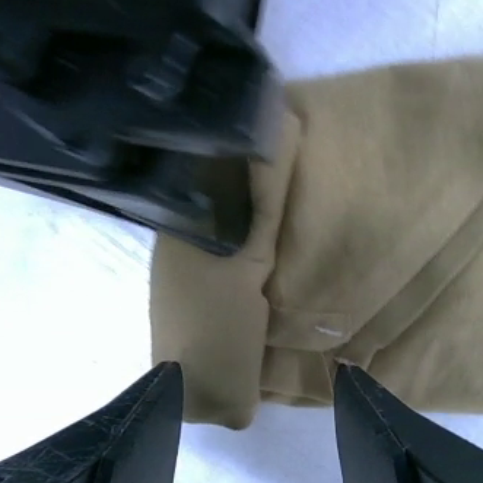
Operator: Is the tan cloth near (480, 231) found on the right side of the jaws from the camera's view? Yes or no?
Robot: yes
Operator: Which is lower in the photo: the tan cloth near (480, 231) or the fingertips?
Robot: the fingertips
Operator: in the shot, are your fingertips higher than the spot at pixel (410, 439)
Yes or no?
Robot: yes
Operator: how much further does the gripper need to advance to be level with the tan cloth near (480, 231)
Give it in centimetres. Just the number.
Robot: 3.9
